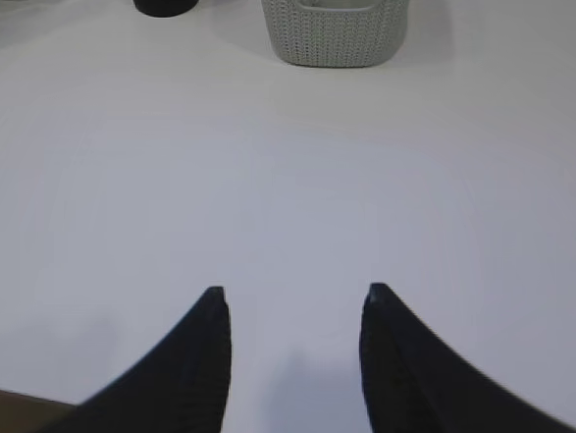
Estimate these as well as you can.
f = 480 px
### Is point (x=460, y=118) nearer the camera than point (x=500, y=301) is? True or false?
false

### hey which is further back, point (x=484, y=122) or point (x=518, y=41)
Answer in a sentence.
My answer is point (x=518, y=41).

### For this image, determine the depth of point (x=249, y=44). (in cm) Answer in a sentence.
The camera is 53.3 cm from point (x=249, y=44).

### Not the pixel distance, the real one: how far is point (x=518, y=41) from point (x=118, y=108) in cm? Tell me briefly.
Best guess: 43.5 cm.

### I'd like the distance from the camera to point (x=118, y=108). (in cm) Answer in a sentence.
I'd say 47.8 cm.

### From where this photo was taken, how far away is point (x=128, y=134) in cm? Answer in a sentence.
The depth is 45.8 cm.

### Not the pixel distance, the real one: how far is point (x=128, y=134) from point (x=500, y=301) in cm? Tell me briefly.
About 35.4 cm.

